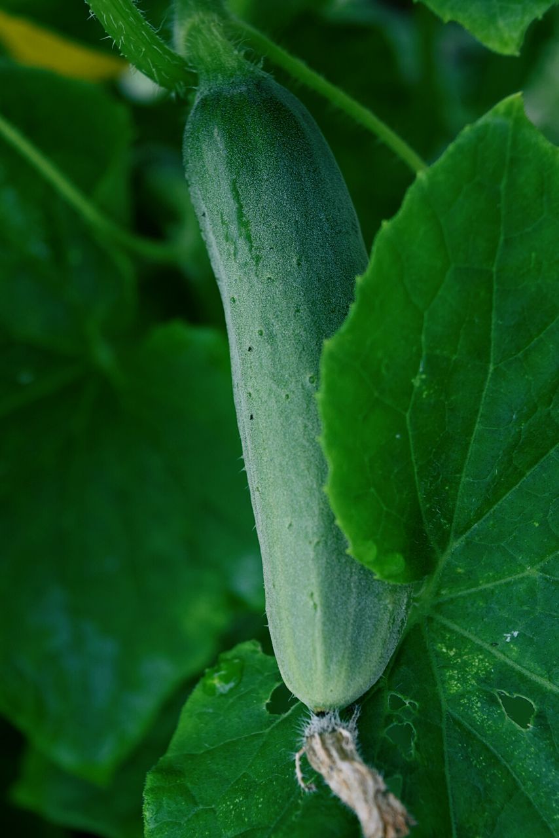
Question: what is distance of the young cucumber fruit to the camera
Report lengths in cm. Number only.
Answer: 25.3

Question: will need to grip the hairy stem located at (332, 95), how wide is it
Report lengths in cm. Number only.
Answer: 0.3

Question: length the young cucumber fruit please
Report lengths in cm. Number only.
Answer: 11.7

